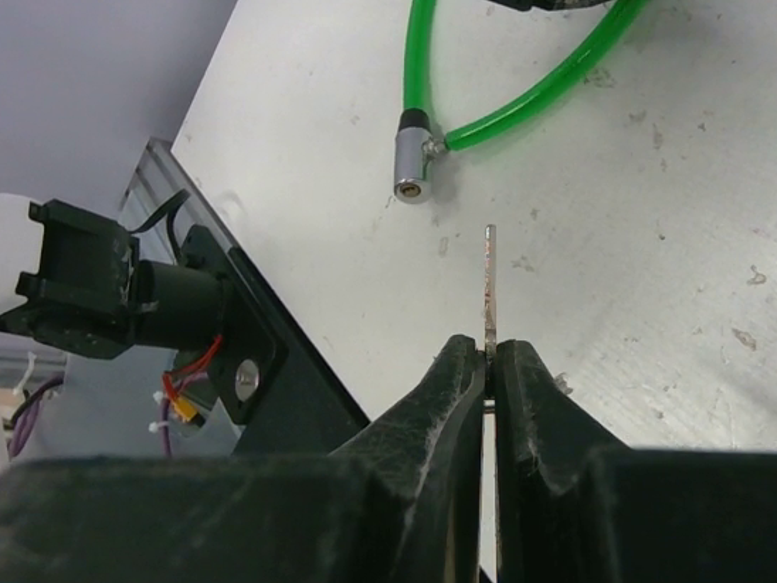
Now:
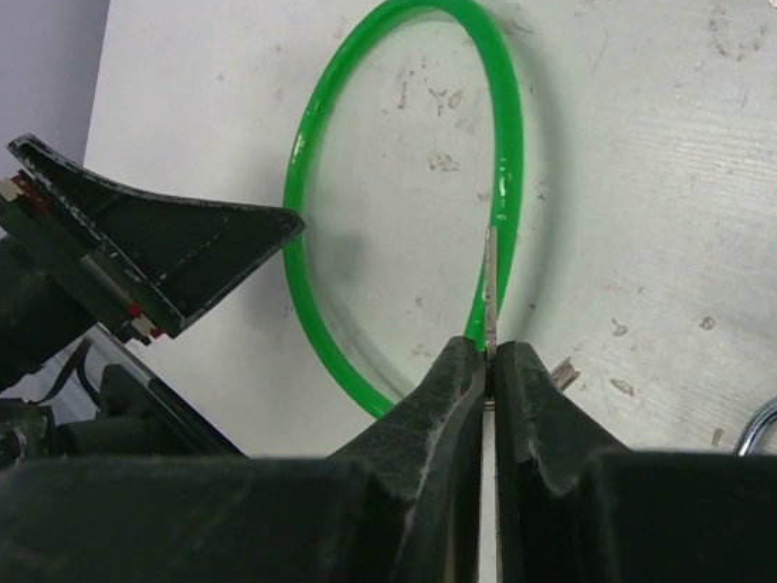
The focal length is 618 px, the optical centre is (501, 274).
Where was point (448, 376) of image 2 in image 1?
on the gripper
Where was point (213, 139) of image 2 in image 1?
[356, 25]
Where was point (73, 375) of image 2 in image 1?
[161, 222]
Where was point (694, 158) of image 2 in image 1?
out of view
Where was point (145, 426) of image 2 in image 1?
[218, 285]
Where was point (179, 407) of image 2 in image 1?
[251, 278]
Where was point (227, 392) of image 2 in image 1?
[304, 271]
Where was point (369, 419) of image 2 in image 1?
[446, 323]
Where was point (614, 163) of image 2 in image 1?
out of view
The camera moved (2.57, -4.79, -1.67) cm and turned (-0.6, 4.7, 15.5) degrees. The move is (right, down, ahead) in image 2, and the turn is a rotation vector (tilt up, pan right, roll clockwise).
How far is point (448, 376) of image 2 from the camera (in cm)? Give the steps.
Match in image 1: it moves with the camera, so can't triangulate
Depth by eye ≈ 11.4 cm
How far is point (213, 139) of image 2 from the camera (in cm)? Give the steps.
Match in image 1: (356, 25)
Lens distortion: small
With the camera's turn undone = (356, 25) rotated by (0.6, -4.7, -15.5) degrees = (236, 67)
Parallax in y = 67 − 139 = -72 px
Pixels from centre = 67 − 274 = -207 px
Depth = (focal length × move down − pixels from centre × move ahead) / parallax = (618 × (-4.79) − (-207) × (-1.67)) / (-72) = (-2960.22 − 345.69) / (-72) = -3305.91 / (-72) = 45.9 cm
